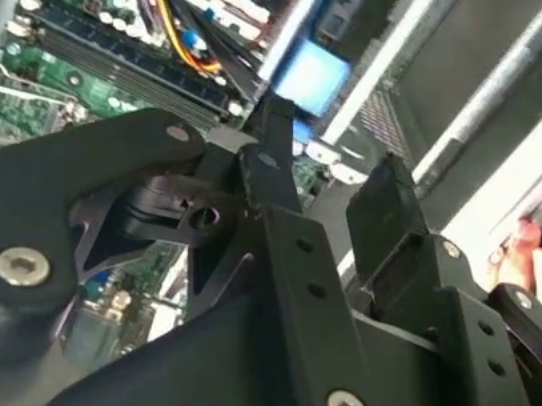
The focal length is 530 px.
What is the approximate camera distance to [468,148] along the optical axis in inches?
8.40

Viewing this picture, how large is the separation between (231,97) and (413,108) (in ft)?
0.403

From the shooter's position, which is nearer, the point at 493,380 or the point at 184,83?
the point at 493,380

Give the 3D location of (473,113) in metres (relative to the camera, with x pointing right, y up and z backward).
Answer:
(0.082, 0.036, -0.210)

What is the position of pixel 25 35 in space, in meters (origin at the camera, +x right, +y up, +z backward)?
(-0.158, 0.108, -0.342)

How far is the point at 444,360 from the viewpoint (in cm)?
8.6

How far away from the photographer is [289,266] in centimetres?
8.1

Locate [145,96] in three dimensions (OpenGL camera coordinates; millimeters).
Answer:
(-87, 74, -369)

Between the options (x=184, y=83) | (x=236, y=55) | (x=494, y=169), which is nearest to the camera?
(x=494, y=169)

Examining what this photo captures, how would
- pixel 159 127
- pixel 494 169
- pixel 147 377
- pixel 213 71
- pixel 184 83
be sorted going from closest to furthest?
pixel 147 377 → pixel 159 127 → pixel 494 169 → pixel 213 71 → pixel 184 83

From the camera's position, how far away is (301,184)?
40.7 centimetres

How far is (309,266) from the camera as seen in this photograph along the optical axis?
0.084 metres

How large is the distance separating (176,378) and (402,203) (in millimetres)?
83

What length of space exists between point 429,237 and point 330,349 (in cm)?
6.0

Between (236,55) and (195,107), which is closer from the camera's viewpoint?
(236,55)

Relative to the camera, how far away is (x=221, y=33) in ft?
0.979

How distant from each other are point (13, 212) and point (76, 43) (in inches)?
12.26

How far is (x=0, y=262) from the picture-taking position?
0.213 ft

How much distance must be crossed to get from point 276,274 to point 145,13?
25.8 cm

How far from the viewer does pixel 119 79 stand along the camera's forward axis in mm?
362

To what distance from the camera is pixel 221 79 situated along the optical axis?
1.164ft

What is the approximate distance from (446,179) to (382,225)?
0.095 meters

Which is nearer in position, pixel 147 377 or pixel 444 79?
pixel 147 377
